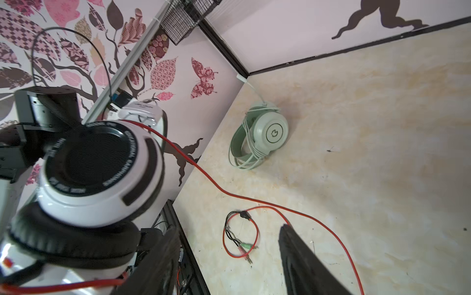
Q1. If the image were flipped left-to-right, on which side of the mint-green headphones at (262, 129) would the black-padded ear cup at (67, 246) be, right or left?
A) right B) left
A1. A

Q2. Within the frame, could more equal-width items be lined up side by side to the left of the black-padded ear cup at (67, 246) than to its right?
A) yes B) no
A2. B

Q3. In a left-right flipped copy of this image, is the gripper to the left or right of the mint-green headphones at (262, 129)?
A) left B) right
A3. B

